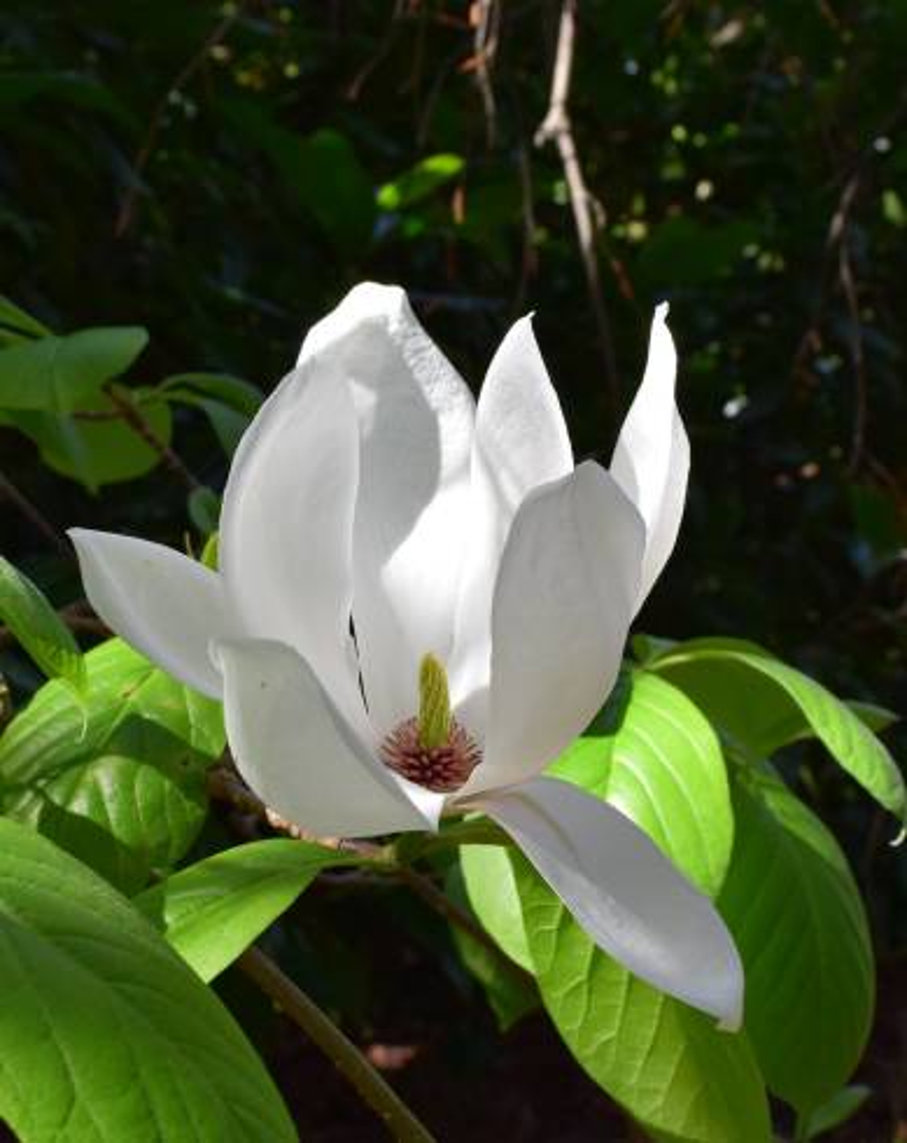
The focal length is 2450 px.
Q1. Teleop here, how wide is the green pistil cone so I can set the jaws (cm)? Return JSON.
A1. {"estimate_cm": 0.6}

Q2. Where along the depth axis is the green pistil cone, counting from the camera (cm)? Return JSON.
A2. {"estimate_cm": 51.7}

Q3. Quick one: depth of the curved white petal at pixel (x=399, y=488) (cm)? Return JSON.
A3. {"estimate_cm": 53.0}

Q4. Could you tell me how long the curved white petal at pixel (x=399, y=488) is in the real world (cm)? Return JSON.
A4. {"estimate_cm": 9.2}

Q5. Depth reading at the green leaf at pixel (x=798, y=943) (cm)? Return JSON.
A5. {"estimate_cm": 57.9}

